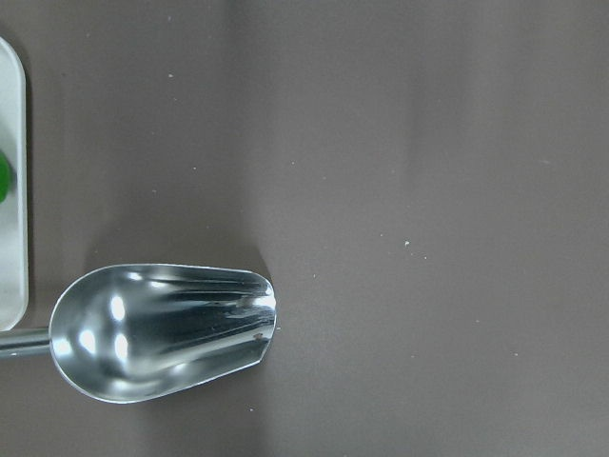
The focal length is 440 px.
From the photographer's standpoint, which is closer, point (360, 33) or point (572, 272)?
point (360, 33)

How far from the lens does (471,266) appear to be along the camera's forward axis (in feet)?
1.046

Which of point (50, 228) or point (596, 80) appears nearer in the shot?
point (596, 80)

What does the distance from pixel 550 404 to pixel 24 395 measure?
0.410m

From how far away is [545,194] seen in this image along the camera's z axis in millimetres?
308

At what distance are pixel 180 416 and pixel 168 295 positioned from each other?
10.5 centimetres

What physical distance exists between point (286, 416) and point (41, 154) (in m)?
0.266

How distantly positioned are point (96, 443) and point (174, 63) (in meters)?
0.301

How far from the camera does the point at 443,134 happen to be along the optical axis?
0.303 metres

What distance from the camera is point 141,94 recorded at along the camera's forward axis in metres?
0.303

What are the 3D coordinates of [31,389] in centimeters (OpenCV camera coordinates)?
(-21.5, 12.8, 34.5)

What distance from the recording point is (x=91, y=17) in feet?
0.967

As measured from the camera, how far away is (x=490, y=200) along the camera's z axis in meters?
0.310

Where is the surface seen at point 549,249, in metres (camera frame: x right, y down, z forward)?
(0.175, 0.016, 0.315)

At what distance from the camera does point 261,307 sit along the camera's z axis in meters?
0.325

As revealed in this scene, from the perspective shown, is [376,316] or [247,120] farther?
[376,316]

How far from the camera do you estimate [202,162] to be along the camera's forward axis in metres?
0.310

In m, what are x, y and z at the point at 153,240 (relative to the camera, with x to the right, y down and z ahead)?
(-0.111, 0.010, 0.322)

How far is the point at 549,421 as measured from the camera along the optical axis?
1.113 feet

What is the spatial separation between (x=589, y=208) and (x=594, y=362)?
11.8 centimetres

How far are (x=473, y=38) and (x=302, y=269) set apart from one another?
0.196m
